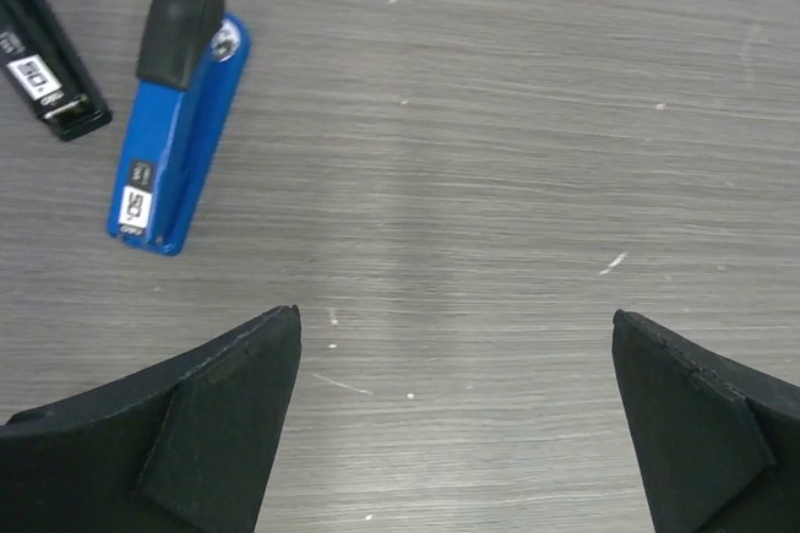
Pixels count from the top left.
- Determine how far the end effector tips are from the stapler seen at <195, 43>.
Options: 12.6 inches | 18.2 inches | 8.7 inches | 26.3 inches
- 8.7 inches
